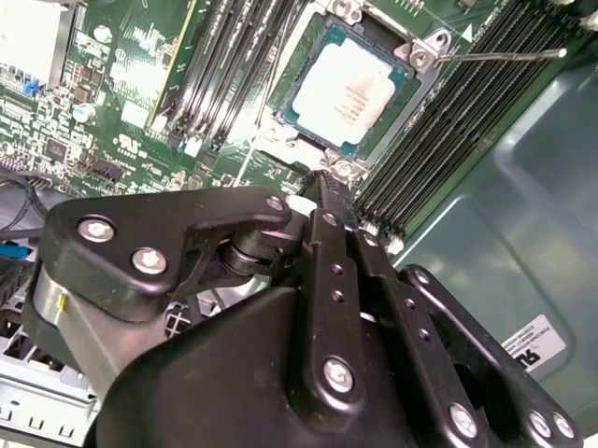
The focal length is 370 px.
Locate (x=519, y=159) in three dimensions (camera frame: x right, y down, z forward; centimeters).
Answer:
(11.9, -3.3, 19.7)

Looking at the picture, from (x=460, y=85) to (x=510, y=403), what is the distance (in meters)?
0.16

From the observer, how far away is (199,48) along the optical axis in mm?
186

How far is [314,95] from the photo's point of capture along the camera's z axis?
193 mm

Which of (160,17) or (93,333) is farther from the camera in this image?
(160,17)

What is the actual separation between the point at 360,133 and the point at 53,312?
0.17 metres

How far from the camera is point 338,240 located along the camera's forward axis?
114mm

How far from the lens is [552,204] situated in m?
0.17

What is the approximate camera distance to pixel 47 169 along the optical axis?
0.23 metres

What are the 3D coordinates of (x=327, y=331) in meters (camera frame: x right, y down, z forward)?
(0.006, 0.022, 0.074)

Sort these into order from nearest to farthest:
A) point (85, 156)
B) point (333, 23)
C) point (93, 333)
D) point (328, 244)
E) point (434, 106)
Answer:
1. point (93, 333)
2. point (328, 244)
3. point (333, 23)
4. point (434, 106)
5. point (85, 156)

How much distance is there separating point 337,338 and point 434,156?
17.2 centimetres

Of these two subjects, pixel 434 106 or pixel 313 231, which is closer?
pixel 313 231

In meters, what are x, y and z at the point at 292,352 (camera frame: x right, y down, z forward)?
(-0.001, 0.026, 0.073)

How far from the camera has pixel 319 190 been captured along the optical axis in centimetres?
15.5

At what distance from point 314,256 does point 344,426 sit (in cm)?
4.5

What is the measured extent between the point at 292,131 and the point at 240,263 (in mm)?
115

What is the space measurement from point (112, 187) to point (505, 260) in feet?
0.75

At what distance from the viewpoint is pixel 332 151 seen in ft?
0.71

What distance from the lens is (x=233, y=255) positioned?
0.371ft

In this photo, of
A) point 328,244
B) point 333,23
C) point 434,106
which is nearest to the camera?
point 328,244

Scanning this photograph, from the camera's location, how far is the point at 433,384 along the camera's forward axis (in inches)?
2.86

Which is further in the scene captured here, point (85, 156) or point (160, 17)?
point (85, 156)
